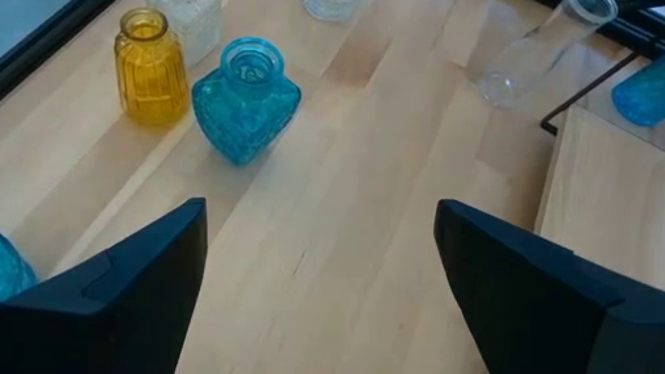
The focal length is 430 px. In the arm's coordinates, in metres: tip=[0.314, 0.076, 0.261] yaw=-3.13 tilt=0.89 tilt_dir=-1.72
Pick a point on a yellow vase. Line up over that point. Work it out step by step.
Yellow vase: at (148, 46)
Where the gripper would land: (233, 333)
Offset right in the image ≈ -0.087 m
Offset up in the image ≈ 0.198 m
Image right, in the arm's axes = (cos(yaw), sin(yaw)) = (cos(-3.13), sin(-3.13)) = (-1.000, -0.012)
Image up, in the arm's axes = (-sin(yaw), cos(yaw)) = (0.012, -1.000)
Move = offset right × image right + offset up × image up = -0.087 × (-1.000, -0.012) + 0.198 × (0.012, -1.000) = (0.089, -0.197) m
Goal = tip + move = (0.314, 0.076) + (0.089, -0.197) = (0.403, -0.121) m
Length of the move = √(0.089² + (-0.197)²) = 0.216 m
Lined up before the move (within 0.02 m)? 0.216 ≥ 0.02, so no
